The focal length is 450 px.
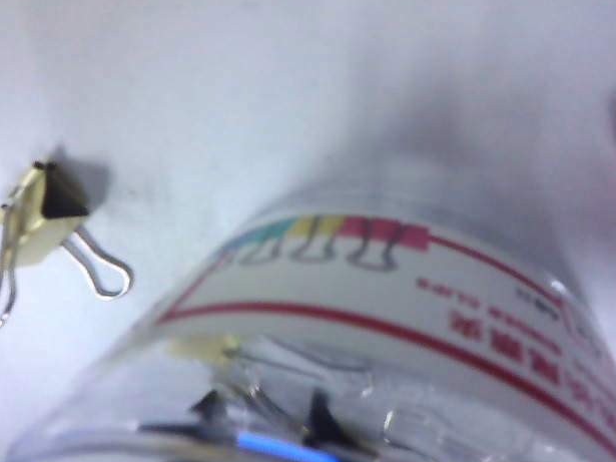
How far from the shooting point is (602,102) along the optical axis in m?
0.07

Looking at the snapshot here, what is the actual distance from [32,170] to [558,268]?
0.12 metres

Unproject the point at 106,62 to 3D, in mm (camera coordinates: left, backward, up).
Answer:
(41, -94, 35)

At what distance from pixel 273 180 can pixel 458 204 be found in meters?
0.04

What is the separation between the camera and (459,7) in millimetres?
71

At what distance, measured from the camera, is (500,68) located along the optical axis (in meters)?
0.07

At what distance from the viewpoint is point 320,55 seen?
0.263 feet

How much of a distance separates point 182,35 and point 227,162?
0.03 meters

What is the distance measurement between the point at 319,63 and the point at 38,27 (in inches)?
2.41

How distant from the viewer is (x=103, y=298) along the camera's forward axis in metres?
0.13

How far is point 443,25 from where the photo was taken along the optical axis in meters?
0.07

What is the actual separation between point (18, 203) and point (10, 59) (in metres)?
0.04

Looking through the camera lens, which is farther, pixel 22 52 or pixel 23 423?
pixel 23 423

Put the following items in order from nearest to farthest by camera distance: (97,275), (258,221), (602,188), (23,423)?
(602,188)
(258,221)
(97,275)
(23,423)

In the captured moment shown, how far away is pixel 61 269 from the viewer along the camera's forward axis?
0.415ft

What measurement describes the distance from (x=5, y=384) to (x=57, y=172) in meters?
0.10

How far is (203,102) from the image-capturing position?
91mm

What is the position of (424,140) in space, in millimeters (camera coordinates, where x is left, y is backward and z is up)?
(-21, -81, 16)

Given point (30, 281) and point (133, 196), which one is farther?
point (30, 281)

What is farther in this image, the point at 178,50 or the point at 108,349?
the point at 108,349

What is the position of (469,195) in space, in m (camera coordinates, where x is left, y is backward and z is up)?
(-0.029, -0.083, 0.006)

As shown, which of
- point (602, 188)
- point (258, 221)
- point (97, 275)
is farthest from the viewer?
point (97, 275)

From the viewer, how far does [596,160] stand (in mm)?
74
